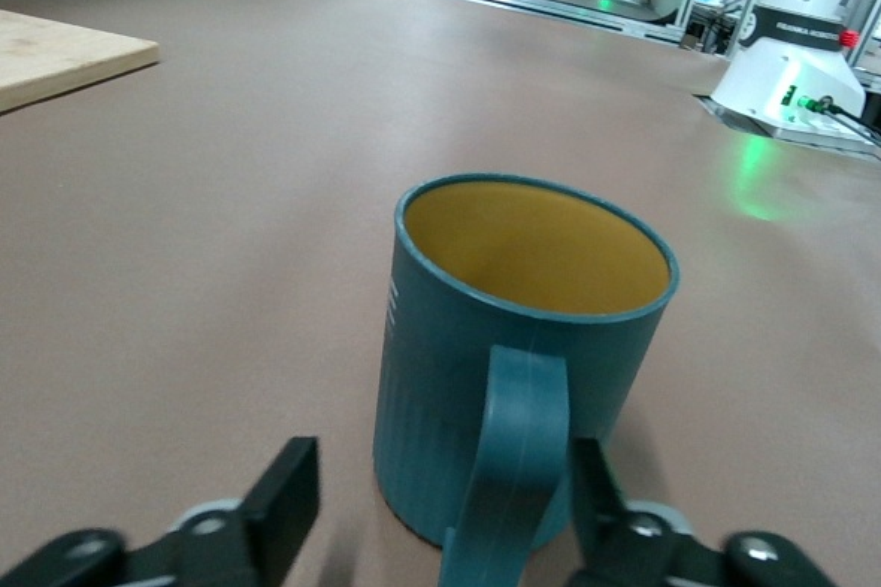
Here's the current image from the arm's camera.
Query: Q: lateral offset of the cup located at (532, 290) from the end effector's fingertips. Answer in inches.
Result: 1 to the right
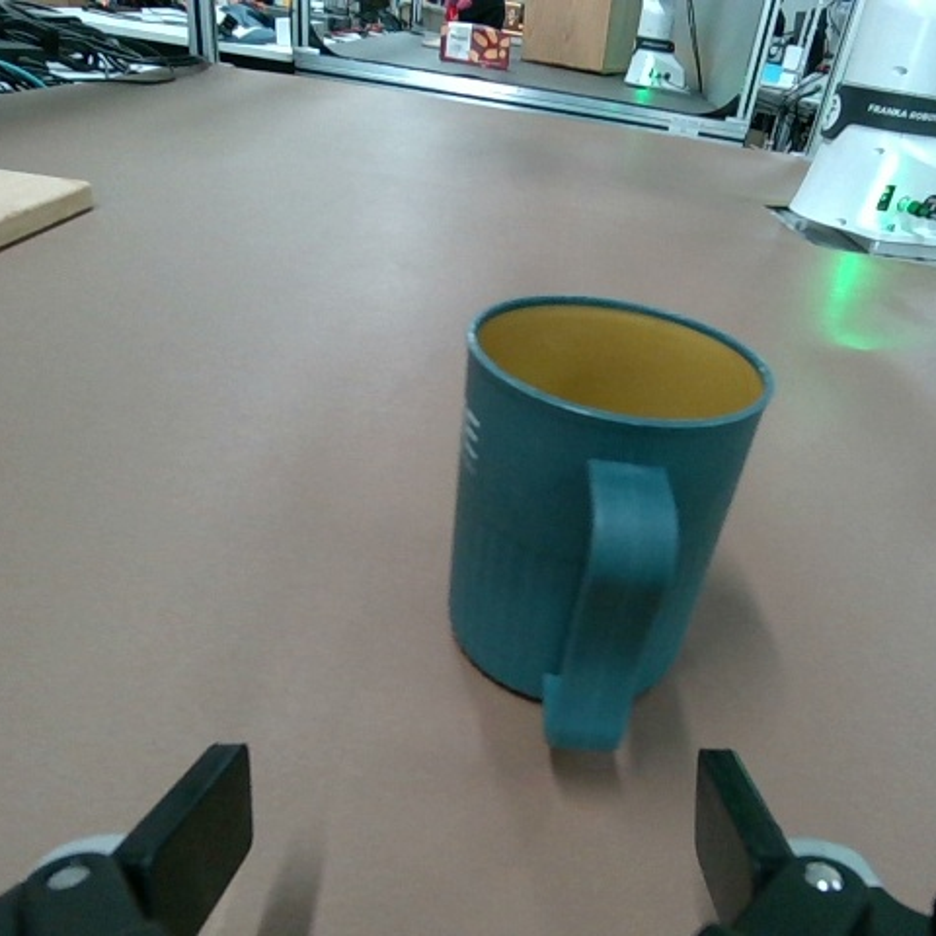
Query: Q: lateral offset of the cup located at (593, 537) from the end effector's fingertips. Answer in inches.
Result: 1 to the right
